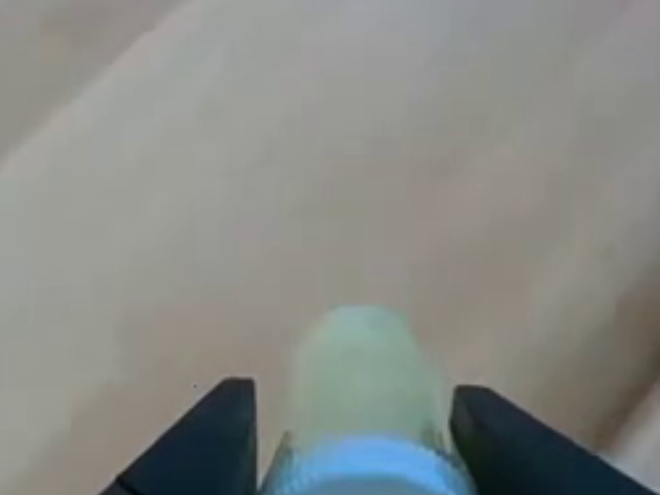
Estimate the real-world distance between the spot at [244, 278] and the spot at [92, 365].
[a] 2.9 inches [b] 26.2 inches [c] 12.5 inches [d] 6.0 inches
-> a
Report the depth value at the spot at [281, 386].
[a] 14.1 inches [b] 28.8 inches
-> a
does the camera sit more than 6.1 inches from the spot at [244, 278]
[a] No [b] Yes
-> b
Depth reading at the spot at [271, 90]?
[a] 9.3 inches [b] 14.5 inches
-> b
